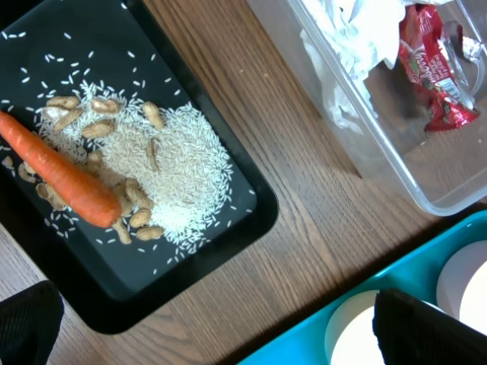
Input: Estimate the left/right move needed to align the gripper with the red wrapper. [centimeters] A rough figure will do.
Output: 16 centimeters right.
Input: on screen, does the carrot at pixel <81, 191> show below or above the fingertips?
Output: Above.
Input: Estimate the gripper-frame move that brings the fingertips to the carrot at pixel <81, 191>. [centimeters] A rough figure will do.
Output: 11 centimeters left, 5 centimeters down, 16 centimeters forward.
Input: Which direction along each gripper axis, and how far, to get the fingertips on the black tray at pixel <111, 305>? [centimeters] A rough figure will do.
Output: 10 centimeters left, 16 centimeters down, 15 centimeters forward.
